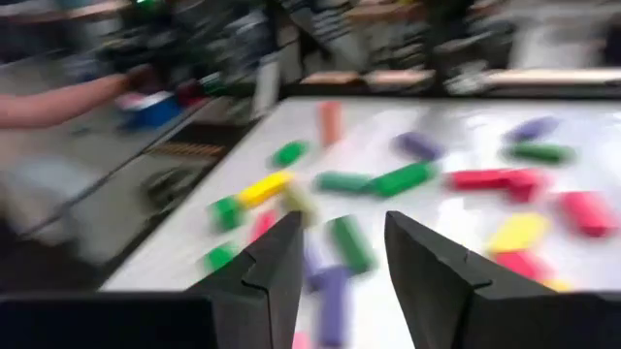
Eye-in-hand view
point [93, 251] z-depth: 427 mm
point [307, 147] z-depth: 563 mm
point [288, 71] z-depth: 776 mm
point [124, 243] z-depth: 410 mm
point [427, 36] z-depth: 459 mm
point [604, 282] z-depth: 291 mm
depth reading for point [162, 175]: 440 mm
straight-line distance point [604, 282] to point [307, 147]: 415 mm
